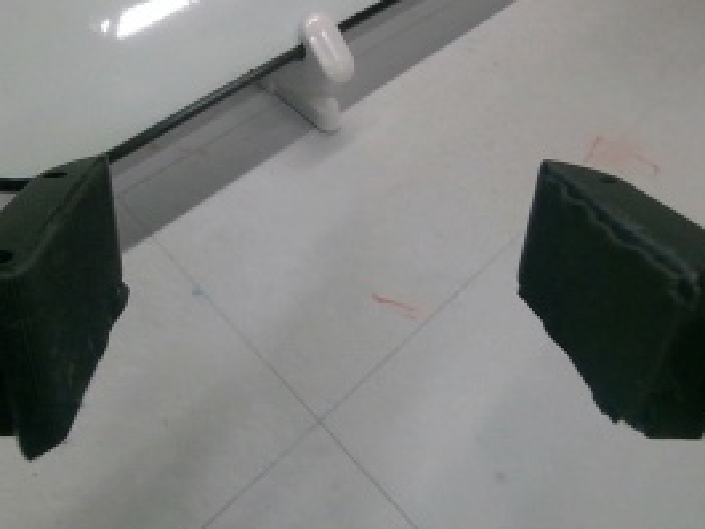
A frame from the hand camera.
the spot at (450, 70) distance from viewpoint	23.5 cm
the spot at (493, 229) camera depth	19.6 cm
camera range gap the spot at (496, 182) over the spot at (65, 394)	12.7 cm
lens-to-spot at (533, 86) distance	23.8 cm
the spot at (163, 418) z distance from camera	14.3 cm
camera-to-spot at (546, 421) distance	16.4 cm
